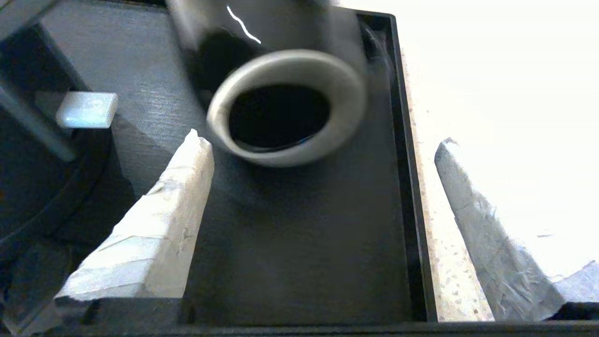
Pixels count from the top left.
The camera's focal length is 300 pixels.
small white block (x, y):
(86, 109)
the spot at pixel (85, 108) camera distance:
0.131 m
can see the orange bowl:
false
